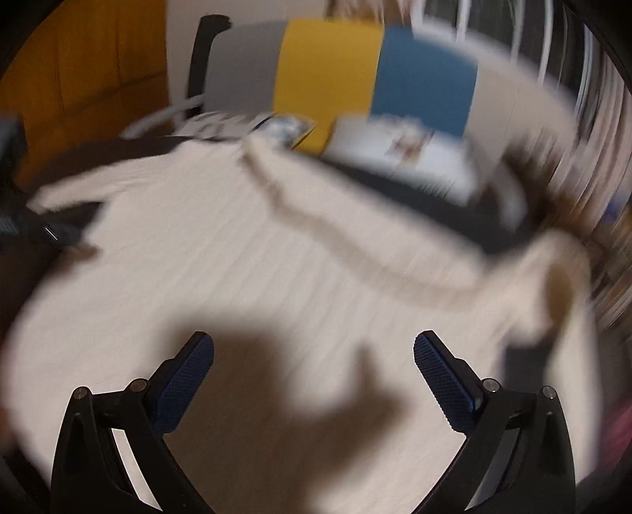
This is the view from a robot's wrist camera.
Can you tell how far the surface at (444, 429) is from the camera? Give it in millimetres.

115

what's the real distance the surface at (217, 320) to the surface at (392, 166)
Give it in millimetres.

627

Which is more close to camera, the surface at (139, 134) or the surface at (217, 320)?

surface at (217, 320)

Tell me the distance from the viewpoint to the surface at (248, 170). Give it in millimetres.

303

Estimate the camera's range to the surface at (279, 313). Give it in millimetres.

170

